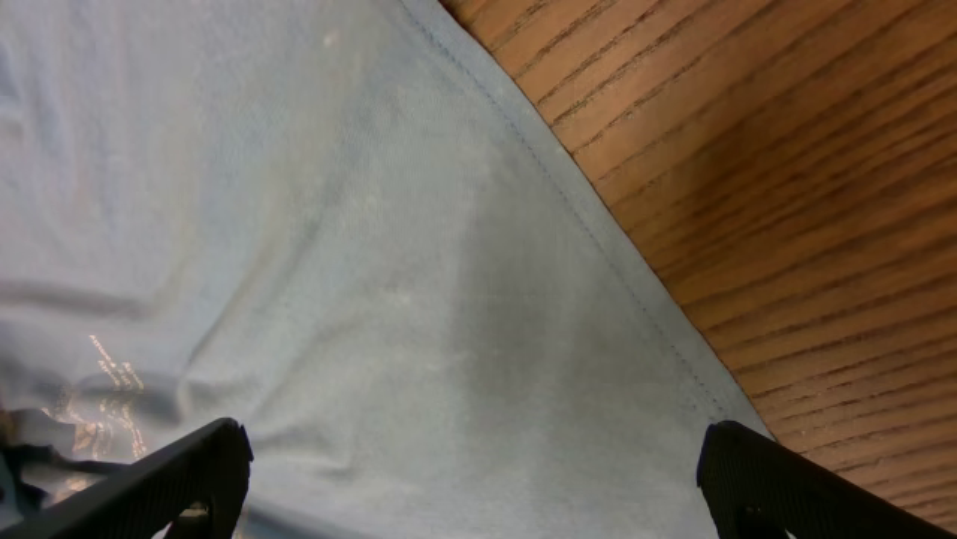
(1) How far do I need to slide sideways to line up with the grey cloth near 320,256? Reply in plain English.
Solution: Roughly 2.5 inches left.
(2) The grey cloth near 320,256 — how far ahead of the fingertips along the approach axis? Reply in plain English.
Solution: The grey cloth near 320,256 is 4.3 inches ahead.
